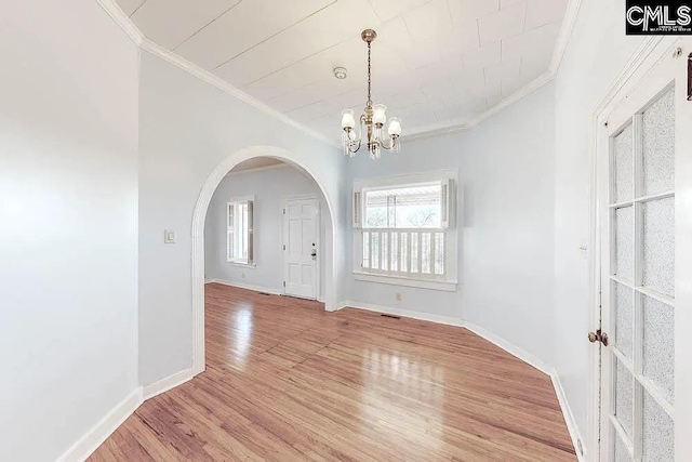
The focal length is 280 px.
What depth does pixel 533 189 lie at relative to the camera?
2734 millimetres

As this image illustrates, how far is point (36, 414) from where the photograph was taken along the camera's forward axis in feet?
4.67

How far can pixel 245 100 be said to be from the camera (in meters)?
3.03

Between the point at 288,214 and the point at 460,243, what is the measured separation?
3398 millimetres

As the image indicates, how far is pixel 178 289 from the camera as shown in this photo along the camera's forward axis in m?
2.44

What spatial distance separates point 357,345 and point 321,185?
2.35 metres

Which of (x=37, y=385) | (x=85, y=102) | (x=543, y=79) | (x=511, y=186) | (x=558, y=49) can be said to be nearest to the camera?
(x=37, y=385)

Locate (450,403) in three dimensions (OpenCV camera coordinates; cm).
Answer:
(82, 136, 219)

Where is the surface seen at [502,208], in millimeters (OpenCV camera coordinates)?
(1808, -263, 3205)

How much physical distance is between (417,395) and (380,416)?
43 centimetres

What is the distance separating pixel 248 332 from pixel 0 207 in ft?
9.40

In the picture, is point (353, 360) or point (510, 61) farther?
point (353, 360)

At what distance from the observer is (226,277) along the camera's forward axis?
269 inches

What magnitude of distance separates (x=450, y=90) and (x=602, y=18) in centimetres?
163

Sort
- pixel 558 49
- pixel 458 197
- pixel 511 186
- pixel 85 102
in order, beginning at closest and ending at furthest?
pixel 85 102, pixel 558 49, pixel 511 186, pixel 458 197

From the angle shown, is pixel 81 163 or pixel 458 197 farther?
pixel 458 197

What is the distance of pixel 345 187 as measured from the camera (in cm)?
487

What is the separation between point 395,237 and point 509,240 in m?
1.69

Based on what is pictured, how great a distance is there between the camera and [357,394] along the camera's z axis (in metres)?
2.32

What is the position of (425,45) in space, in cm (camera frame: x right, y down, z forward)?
(62, -145, 217)

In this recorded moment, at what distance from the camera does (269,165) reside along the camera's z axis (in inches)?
232

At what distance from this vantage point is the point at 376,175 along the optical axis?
4543 mm

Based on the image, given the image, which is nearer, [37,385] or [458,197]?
[37,385]
